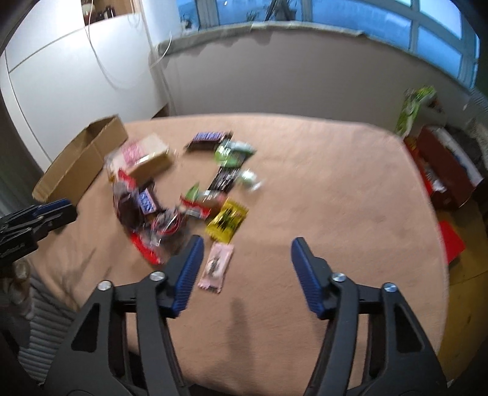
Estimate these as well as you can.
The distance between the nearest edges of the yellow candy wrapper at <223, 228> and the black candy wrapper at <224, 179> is 2.4cm.
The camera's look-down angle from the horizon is 52 degrees.
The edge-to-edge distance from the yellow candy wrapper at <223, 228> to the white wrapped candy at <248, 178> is 2.9cm.
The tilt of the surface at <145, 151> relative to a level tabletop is 9 degrees.
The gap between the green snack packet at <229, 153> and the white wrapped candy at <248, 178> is 0.8cm.
